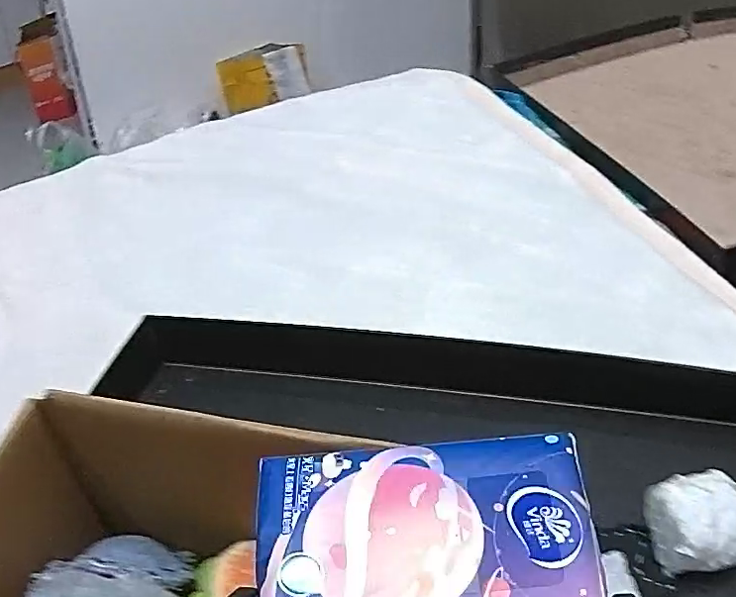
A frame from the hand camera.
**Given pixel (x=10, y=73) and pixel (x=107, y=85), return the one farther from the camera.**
pixel (x=10, y=73)

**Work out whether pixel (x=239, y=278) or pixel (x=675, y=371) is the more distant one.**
pixel (x=239, y=278)

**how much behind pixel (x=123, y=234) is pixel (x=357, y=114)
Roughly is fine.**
about 10 cm

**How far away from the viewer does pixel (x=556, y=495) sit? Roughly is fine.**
about 14 cm

